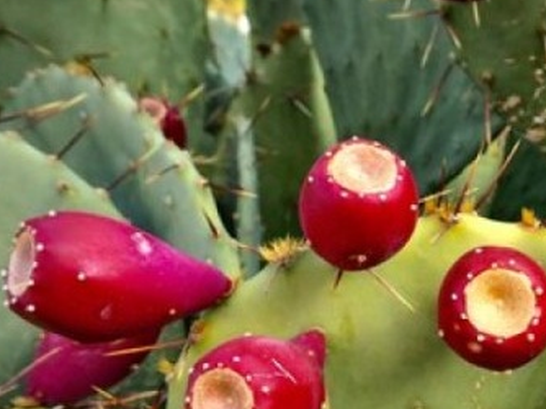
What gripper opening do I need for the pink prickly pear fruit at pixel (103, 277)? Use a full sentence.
The width across the pink prickly pear fruit at pixel (103, 277) works out to 0.034 metres.

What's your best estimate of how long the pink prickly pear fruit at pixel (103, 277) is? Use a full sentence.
The span of the pink prickly pear fruit at pixel (103, 277) along its longest direction is 0.061 metres.

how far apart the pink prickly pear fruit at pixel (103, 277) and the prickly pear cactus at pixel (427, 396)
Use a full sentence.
The pink prickly pear fruit at pixel (103, 277) and the prickly pear cactus at pixel (427, 396) sit about 0.116 metres from each other.

